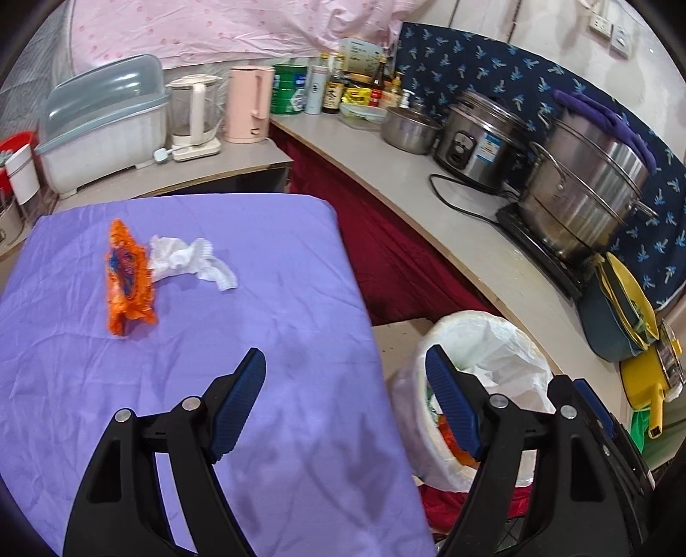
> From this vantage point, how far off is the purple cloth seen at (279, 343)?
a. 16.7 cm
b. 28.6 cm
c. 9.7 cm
b
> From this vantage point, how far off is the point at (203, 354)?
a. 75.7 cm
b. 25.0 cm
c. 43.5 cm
b
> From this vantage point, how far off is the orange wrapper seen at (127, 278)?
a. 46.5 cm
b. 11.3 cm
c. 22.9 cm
c
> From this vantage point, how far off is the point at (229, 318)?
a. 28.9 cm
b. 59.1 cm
a
